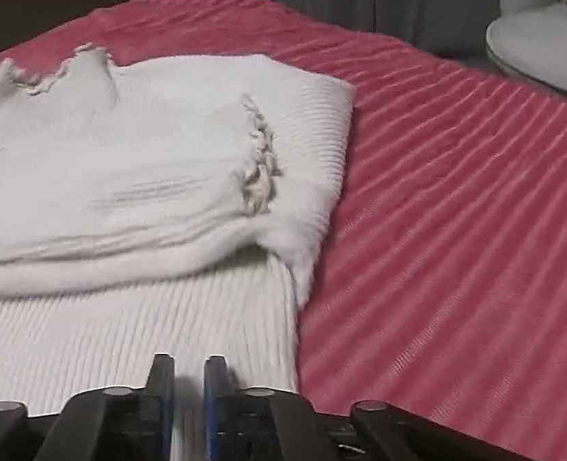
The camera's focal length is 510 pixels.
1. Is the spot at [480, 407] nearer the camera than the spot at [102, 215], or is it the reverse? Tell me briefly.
Should be the spot at [480, 407].
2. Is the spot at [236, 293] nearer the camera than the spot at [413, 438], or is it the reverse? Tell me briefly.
Should be the spot at [413, 438].
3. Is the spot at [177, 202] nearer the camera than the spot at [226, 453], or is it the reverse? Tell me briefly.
Should be the spot at [226, 453].
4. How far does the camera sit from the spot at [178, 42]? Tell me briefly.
The camera is 39.6 cm from the spot at [178, 42].
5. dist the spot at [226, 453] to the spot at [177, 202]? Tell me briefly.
Looks like 13.4 cm.
